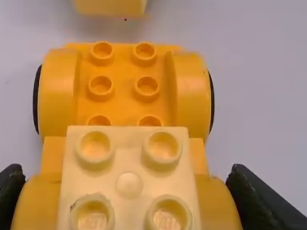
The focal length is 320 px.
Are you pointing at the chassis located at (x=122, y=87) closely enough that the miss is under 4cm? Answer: Yes.
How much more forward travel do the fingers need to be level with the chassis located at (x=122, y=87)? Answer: Still 2.9cm.
